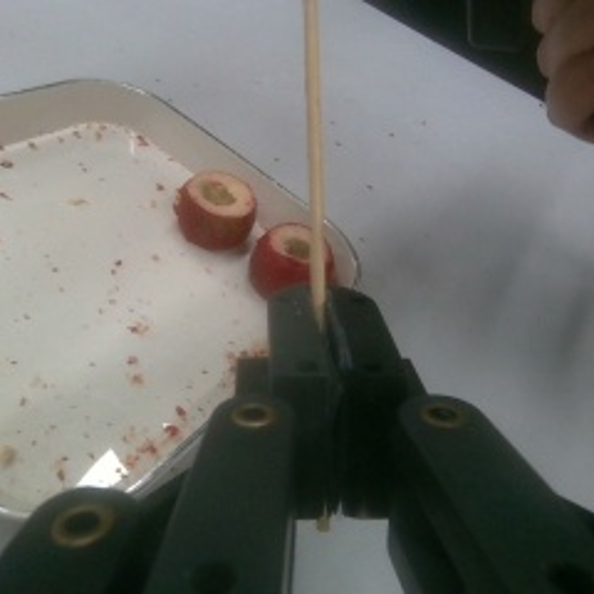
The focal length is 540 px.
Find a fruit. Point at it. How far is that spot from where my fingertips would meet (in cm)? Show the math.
Where the fingertips would meet: pixel (310, 333), depth ≈ 11.4 cm
Fruit: pixel (216, 204), depth ≈ 19.8 cm
Forward = object depth - fingertip depth = 19.8 - 11.4 = 8.4 cm
Right of the fingertips ≈ -2.7 cm
Down from the fingertips ≈ -4.2 cm
Total distance = √(forward² + right² + down²) = √(8.4² + (-2.7)² + (-4.2)²) = 9.8 cm
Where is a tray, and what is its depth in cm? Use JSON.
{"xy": [40, 327], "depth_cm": 16.0}
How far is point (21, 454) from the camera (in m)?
0.135
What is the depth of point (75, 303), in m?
0.169
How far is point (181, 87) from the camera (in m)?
0.284
